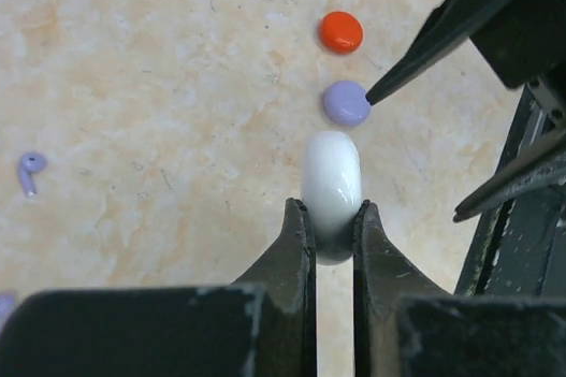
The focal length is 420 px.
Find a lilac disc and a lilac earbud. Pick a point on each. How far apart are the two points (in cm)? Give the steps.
Lilac disc: pixel (347, 106), depth ≈ 42.2 cm
Lilac earbud: pixel (32, 162), depth ≈ 31.2 cm
Difference across the image ≈ 24.6 cm
Depth difference = 42.2 - 31.2 = 11.0 cm
Total distance = √(difference across the image² + depth difference²) = √(24.6² + 11.0²) = 26.9 cm
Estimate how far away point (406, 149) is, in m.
0.45
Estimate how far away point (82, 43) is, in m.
0.37
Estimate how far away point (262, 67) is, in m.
0.42
